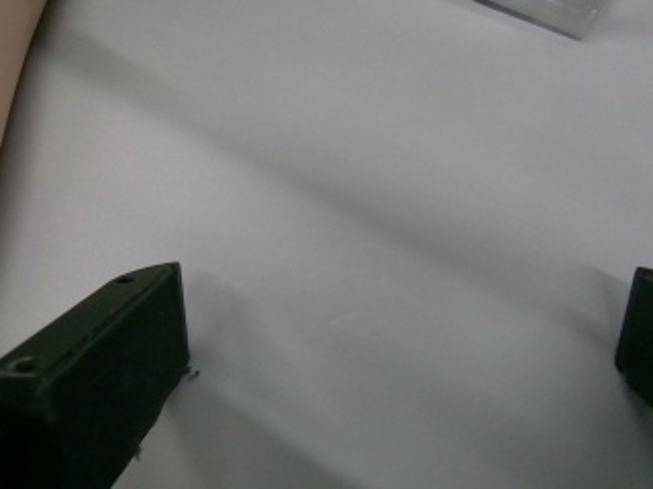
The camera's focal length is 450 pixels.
Tell me if the counter @ <415, 184> is farther away than pixel <158, 451>. (yes/no) Answer: yes
the depth at pixel <549, 216> in millimeters? Roughly is fine. Answer: 113
Looking at this photo, what's the depth of pixel <580, 90> in millimeters? Roughly is fine. Answer: 129
Distance, the counter @ <415, 184> to pixel <580, 90> in millimeters? Roughly is fine. Answer: 62
How do pixel <366, 343> and pixel <127, 180> compare, which is closer to the camera? Answer: pixel <366, 343>
Estimate how far from the lens pixel <135, 72> is. (Unit: millimeters) Roughly is fine. Answer: 144
Give me the depth of pixel <607, 92>. (Unit: millimeters) Roughly is fine. Answer: 128
